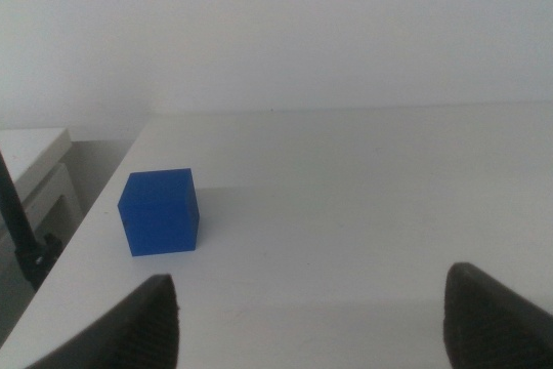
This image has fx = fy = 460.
[request] To get my fingers lined up with the dark-blue matte cube, which way and how far do I move sideways? Tell me briefly.
[reply] Approximately 4.5 inches to the left.
[request] Can you tell how far the dark-blue matte cube is from the camera? Tell me briefly.
[reply] It's 14.3 inches away.
